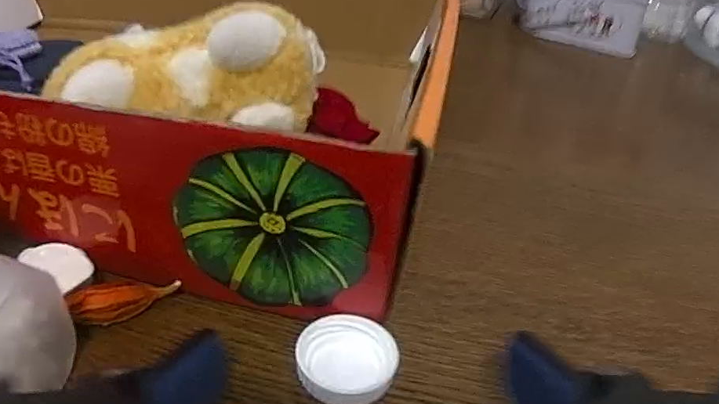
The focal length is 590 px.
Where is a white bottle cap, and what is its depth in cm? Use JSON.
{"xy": [347, 360], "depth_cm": 16.6}
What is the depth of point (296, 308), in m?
0.18
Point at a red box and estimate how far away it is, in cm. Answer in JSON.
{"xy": [116, 178], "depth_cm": 16.4}
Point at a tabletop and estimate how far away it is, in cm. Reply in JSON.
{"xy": [641, 233], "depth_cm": 25.1}
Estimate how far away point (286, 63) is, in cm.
18.5
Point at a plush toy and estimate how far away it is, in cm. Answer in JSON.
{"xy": [190, 69], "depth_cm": 17.9}
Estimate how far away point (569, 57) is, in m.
0.43
